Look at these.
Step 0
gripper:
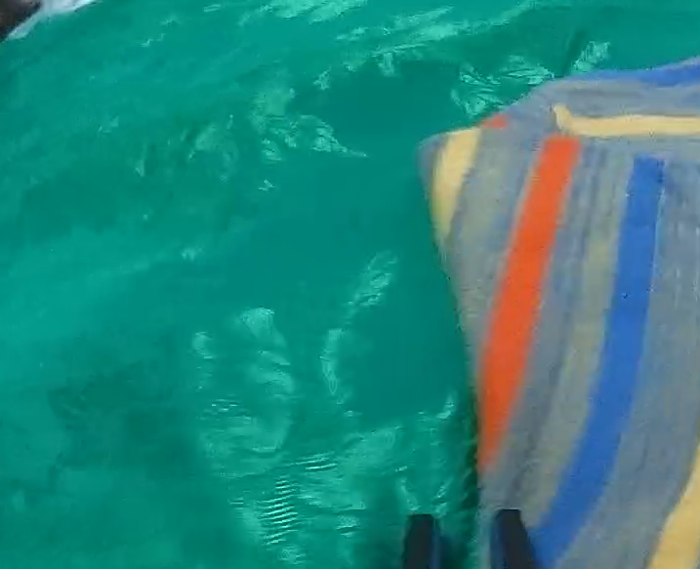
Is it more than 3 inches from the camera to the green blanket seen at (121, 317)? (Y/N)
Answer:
Y
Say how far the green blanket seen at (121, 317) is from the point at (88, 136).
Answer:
About 7.6 inches
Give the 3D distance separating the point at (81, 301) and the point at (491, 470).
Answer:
About 6.6 inches
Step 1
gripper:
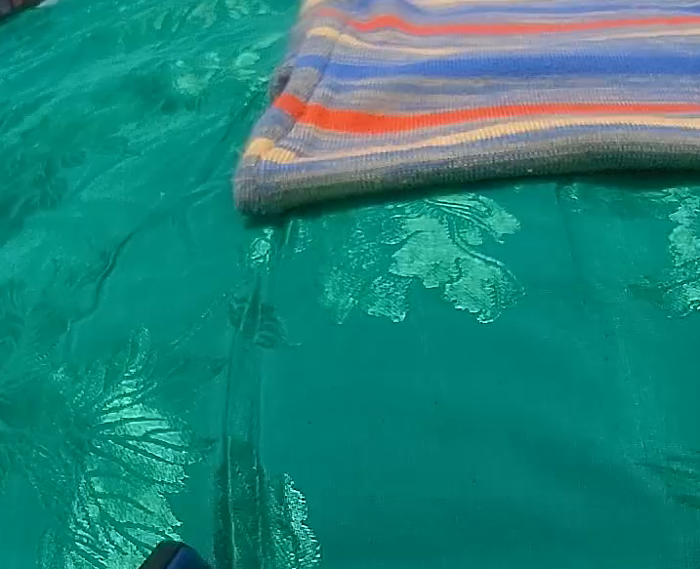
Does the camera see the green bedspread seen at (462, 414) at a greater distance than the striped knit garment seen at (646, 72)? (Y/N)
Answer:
N
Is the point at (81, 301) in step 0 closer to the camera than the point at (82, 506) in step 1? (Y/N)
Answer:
N
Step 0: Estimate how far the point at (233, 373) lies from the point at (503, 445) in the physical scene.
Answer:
About 3.2 inches
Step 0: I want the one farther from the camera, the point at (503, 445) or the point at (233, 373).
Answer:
The point at (233, 373)
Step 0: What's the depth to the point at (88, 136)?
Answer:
About 13.3 inches
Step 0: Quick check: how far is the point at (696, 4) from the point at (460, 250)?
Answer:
About 8.6 inches
